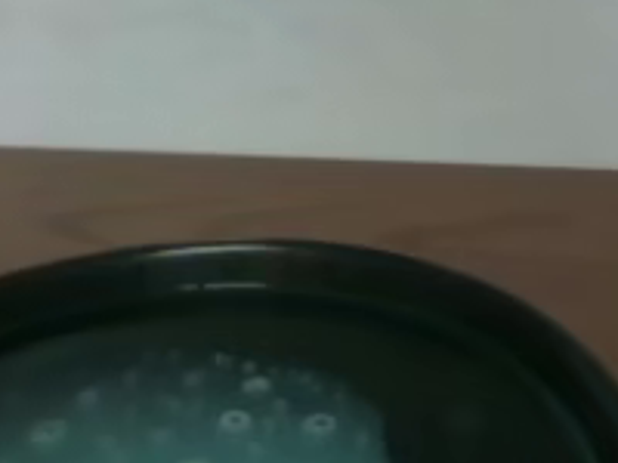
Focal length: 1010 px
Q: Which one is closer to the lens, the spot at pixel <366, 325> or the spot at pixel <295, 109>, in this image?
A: the spot at pixel <366, 325>
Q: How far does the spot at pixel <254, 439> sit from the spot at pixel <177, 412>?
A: 40 millimeters
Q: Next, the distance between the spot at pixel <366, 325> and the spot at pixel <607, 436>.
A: 137 millimeters
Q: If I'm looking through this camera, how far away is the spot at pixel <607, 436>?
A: 357 millimeters
